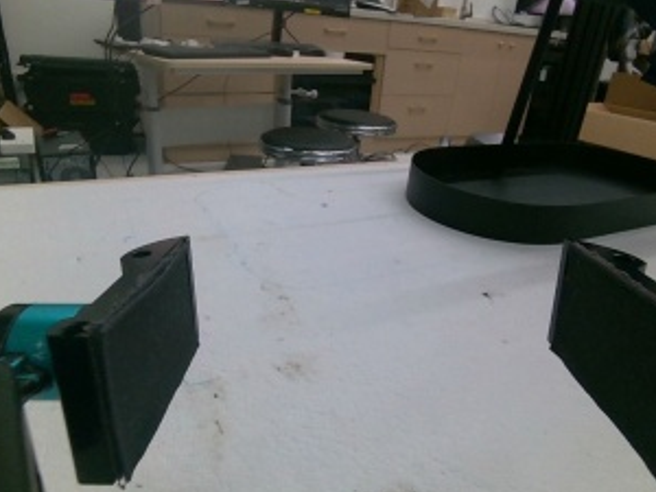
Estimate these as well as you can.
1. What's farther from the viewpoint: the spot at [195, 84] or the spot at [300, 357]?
That would be the spot at [195, 84].
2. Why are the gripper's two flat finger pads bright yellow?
They're black, not yellow.
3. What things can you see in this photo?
Two black gripper fingers, a white tabletop, a black tray with rounded corners, round stools, a desk, wooden cabinets with drawers, and a black case.
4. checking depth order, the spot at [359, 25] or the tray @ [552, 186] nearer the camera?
The tray @ [552, 186].
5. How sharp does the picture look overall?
A bit soft and grainy.
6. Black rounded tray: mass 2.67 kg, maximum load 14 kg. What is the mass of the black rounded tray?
The black rounded tray has a mass of 2.67 kg.
